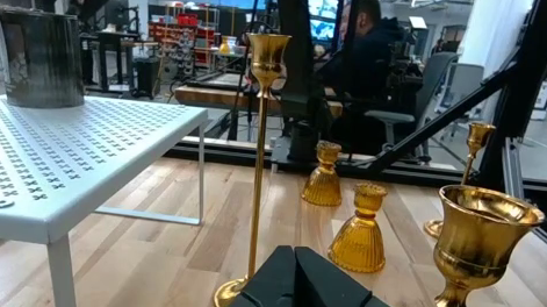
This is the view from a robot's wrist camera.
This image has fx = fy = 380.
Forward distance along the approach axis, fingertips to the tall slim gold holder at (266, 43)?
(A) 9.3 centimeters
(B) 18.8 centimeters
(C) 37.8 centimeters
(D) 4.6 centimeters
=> (B)
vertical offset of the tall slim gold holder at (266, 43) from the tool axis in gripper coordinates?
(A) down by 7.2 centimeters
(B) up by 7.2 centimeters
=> (B)
